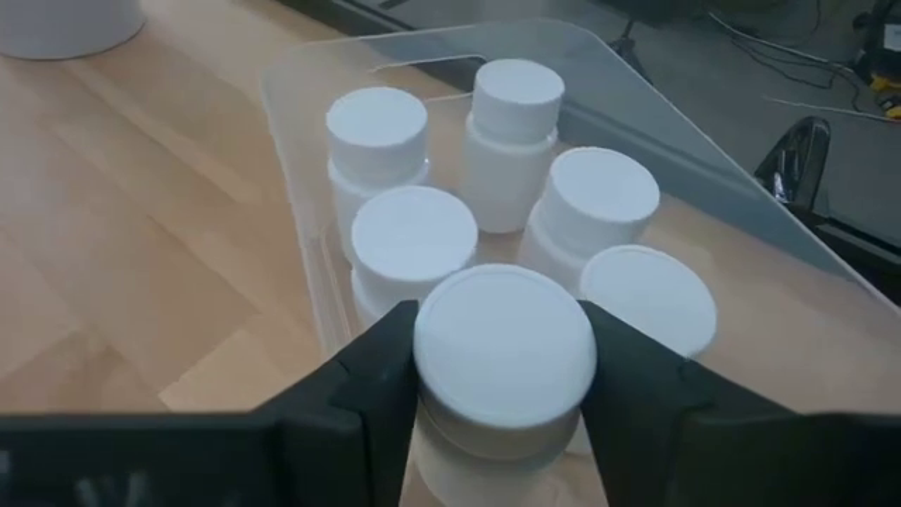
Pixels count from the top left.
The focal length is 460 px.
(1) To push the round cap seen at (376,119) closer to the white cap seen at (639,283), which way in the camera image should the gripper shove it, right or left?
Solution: Right
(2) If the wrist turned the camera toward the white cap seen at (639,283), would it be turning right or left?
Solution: Right
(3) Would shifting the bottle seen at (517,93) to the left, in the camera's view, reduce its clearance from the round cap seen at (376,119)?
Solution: Yes
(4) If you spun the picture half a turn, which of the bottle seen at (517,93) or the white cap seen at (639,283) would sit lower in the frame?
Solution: The bottle
